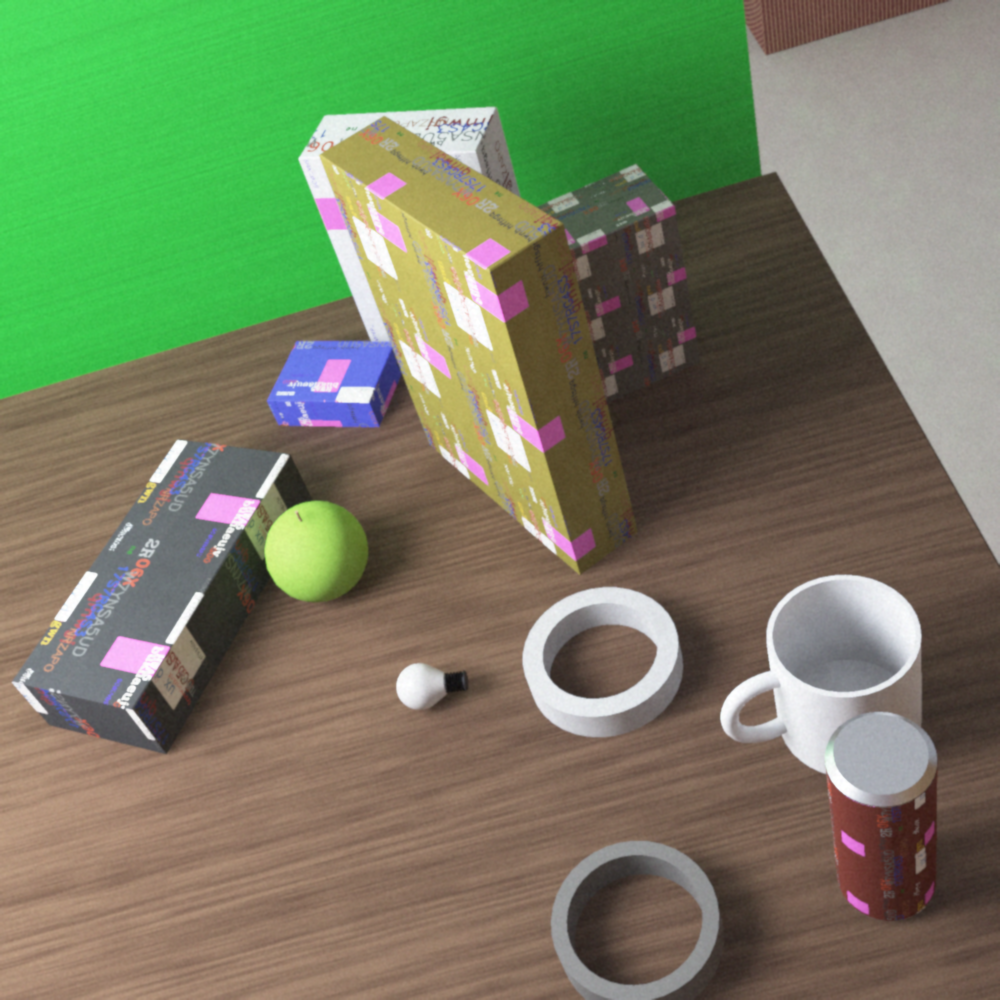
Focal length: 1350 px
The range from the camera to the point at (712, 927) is 73 cm.
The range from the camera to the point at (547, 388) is 83 cm.
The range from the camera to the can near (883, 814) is 65 cm.
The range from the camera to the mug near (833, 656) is 85 cm.
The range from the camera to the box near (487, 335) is 82 cm.
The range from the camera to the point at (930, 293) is 226 cm.
